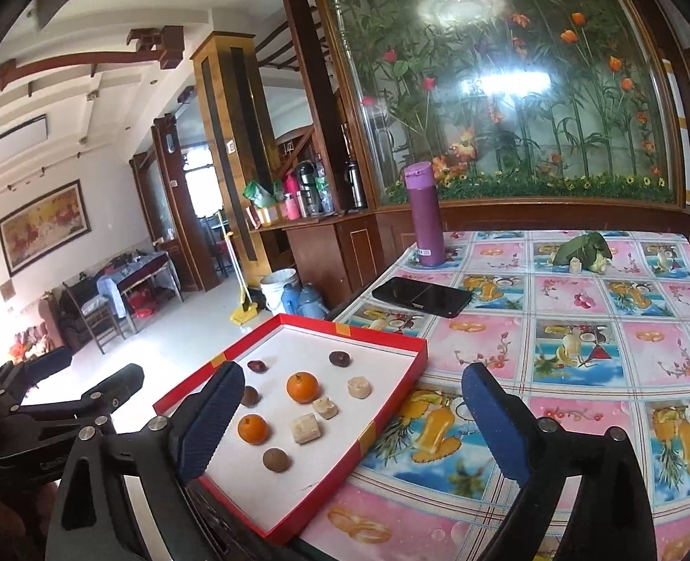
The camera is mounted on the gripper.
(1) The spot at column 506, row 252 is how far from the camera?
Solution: 0.57 m
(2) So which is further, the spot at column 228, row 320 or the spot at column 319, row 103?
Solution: the spot at column 228, row 320
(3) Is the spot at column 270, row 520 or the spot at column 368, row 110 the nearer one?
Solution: the spot at column 270, row 520
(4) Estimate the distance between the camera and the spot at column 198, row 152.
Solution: 3.82 m
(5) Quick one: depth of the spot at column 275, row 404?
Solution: 0.30 m
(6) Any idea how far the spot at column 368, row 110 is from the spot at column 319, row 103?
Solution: 0.33 m
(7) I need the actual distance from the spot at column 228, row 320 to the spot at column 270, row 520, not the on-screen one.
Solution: 2.56 m
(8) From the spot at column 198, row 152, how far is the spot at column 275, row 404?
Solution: 4.73 m
